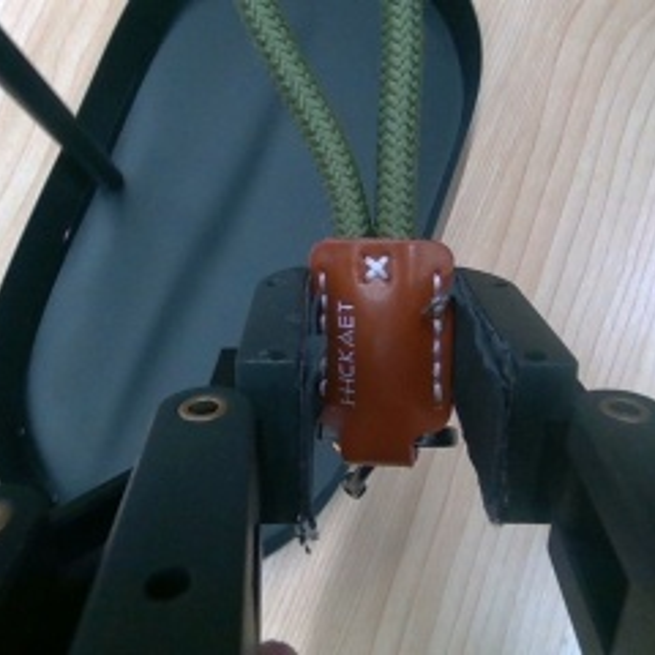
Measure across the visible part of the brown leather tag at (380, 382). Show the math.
Physical size ≈ 3.8 cm
Edges: (380, 238), (380, 465)
Apparent size = 465 - 238 = 227 px
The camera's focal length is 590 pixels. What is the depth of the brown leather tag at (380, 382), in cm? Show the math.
Distance from the camera = focal length · physical size / apparent size = 590 · 3.8 / 227 = 9.9 cm
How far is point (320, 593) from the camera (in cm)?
25.1
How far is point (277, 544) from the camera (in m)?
0.250
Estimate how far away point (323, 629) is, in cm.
25.0
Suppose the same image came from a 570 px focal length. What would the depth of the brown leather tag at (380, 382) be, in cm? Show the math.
Distance from the camera = focal length · physical size / apparent size = 570 · 3.8 / 227 = 9.5 cm
